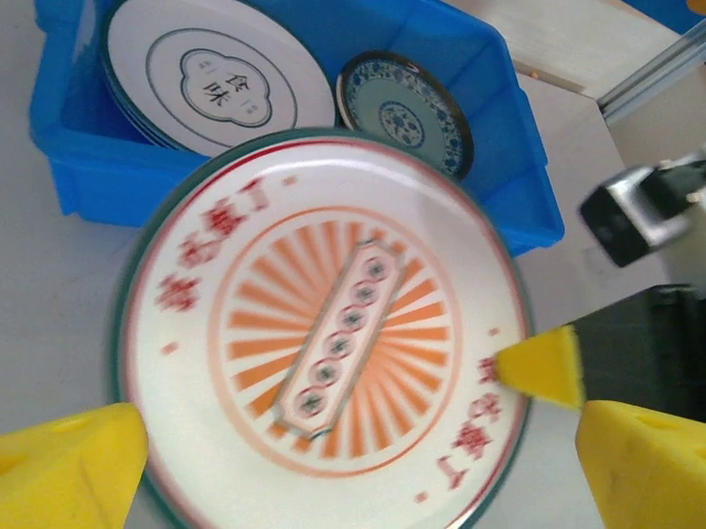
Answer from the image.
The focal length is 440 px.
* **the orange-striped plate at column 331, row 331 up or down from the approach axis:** Down
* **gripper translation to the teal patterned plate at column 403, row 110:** 1.7 inches right / 0.9 inches up / 14.8 inches forward
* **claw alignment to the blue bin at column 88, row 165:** 5.0 inches left / 1.0 inches up
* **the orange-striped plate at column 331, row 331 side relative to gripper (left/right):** Left
